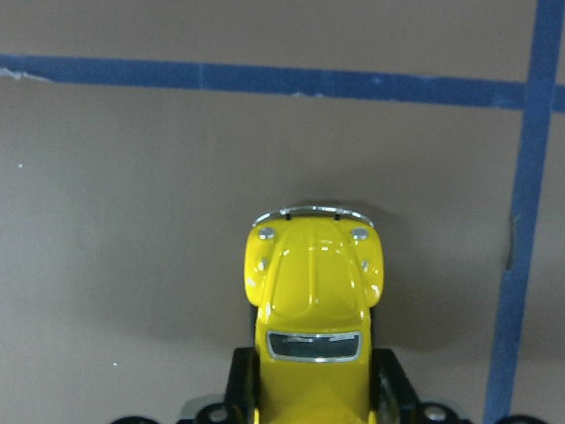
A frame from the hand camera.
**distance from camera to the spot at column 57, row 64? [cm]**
16.8 cm.

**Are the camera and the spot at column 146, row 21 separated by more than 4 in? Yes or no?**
Yes.

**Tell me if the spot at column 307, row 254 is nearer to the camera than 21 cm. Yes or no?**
Yes.

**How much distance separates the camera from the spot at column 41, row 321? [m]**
0.180 m.

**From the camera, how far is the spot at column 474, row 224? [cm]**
16.6 cm.

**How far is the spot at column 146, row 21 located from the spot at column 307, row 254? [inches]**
4.2 in.

